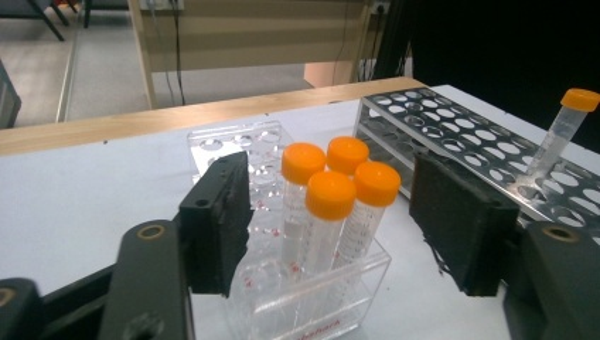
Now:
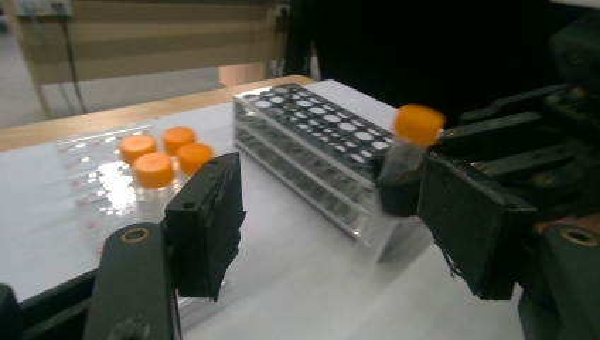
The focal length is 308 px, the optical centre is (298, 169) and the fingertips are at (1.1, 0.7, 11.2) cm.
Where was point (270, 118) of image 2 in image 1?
[409, 127]
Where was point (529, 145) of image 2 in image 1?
out of view
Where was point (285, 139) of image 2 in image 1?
[418, 149]
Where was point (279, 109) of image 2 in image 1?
[419, 118]
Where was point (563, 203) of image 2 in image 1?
out of view
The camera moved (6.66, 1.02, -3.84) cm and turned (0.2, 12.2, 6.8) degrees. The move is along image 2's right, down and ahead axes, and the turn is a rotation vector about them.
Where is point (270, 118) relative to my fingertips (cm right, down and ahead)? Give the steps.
Match in image 1: (409, 127)
Lens distortion: small
With the camera's turn undone = (409, 127) rotated by (-0.2, -12.2, -6.8) degrees = (334, 122)
Parallax in x = 334 - 270 = 64 px
Pixels from centre = 334 - 298 = 36 px
Depth = (focal length · move right - pixels from centre · move ahead) / parallax = (308 · 6.66 - 36 · (-3.84)) / 64 = (2051.28 - (-138.24)) / 64 = 2189.52 / 64 = 34.2 cm
Right of the camera = (x - centre x) · depth / focal length = (270 - 298) · 34.2 / 308 = -3.1 cm
Down from the camera = (y - centre y) · depth / focal length = (118 - 169) · 34.2 / 308 = -5.7 cm
Offset = (right, down, depth) - fingertips = (-3.1, -5.7, 34.2) - (1.1, 0.7, 11.2) = (-4.2, -6.4, 23.0) cm
Would closing now pinch that exact spot? no
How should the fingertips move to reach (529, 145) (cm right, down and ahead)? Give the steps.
Match in image 1: out of view, so can't triangulate
Depth by eye ≈ 16.1 cm
Right of the camera ≈ 12.3 cm
Down from the camera ≈ -1.3 cm
Offset = (right, down, depth) - fingertips = (12.3, -1.3, 16.1) - (1.1, 0.7, 11.2) = (11.2, -2.0, 4.9) cm
Would closing now pinch that exact spot? no
